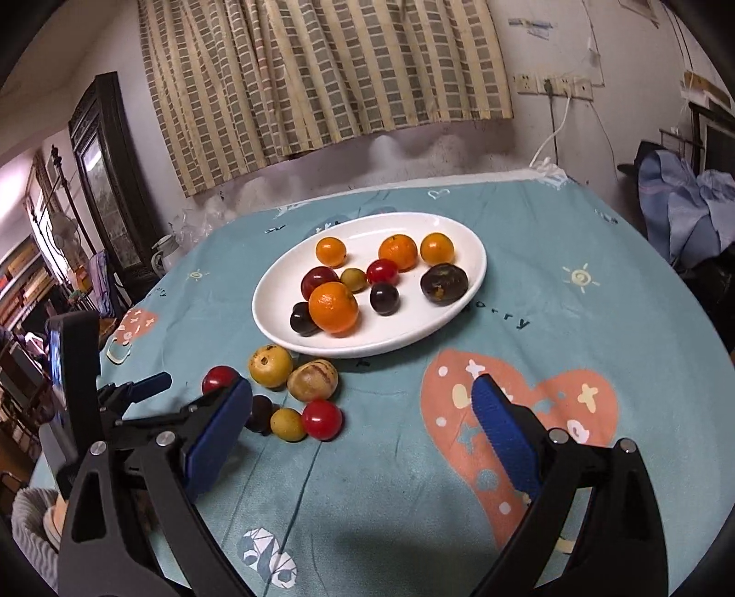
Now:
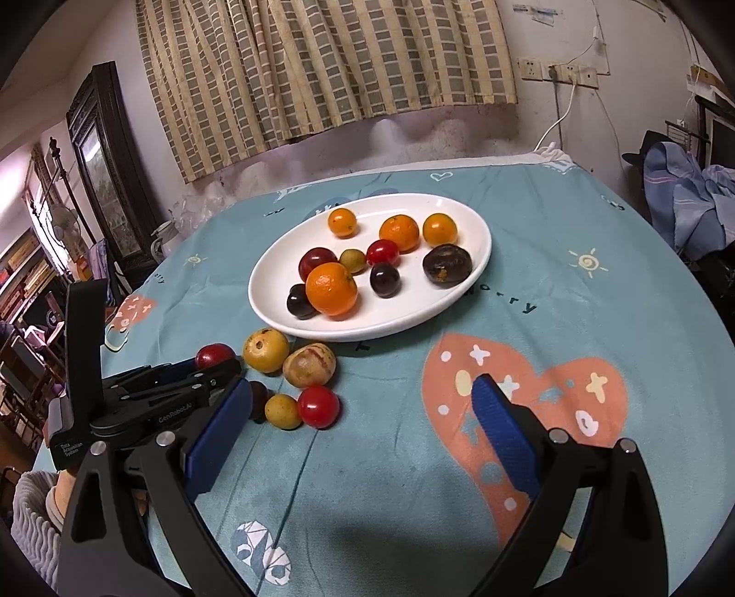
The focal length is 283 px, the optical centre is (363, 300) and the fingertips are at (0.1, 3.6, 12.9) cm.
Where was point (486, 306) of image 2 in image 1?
[482, 323]
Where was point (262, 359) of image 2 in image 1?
[267, 375]
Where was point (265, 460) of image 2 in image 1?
[271, 470]
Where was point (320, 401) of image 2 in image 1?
[324, 415]
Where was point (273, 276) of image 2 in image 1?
[276, 294]
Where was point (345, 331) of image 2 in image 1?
[347, 348]
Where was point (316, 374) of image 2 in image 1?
[320, 388]
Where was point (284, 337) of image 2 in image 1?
[288, 354]
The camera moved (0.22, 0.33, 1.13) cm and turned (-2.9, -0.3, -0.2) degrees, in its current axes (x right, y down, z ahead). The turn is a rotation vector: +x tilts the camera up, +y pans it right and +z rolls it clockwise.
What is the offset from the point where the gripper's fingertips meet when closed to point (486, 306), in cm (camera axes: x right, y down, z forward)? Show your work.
In image 1: (482, 323)
Lens distortion: small
With the camera's turn undone = (482, 323) rotated by (2.9, 0.3, 0.2) degrees = (483, 309)
Shift in x = 483 - 486 = -3 px, too small to triangulate
Depth by eye: about 22.0 cm
Right of the camera: about 10.2 cm
Down from the camera: about 0.6 cm
From the fingertips = (right, down, depth) - fingertips = (10.2, 0.6, 22.0) - (0.1, 3.6, 12.9) = (10.1, -3.0, 9.1) cm
Would closing now pinch that exact spot? no
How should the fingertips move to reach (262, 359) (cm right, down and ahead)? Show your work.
In image 1: (267, 375)
Lens distortion: small
With the camera's turn undone = (267, 375) rotated by (2.9, 0.3, 0.2) degrees = (270, 359)
Shift in x = 270 - 262 = 8 px, too small to triangulate
Depth by eye: about 21.3 cm
Right of the camera: about -8.1 cm
Down from the camera: about 4.8 cm
From the fingertips = (right, down, depth) - fingertips = (-8.1, 4.8, 21.3) - (0.1, 3.6, 12.9) = (-8.2, 1.2, 8.4) cm
Would closing now pinch that exact spot? no
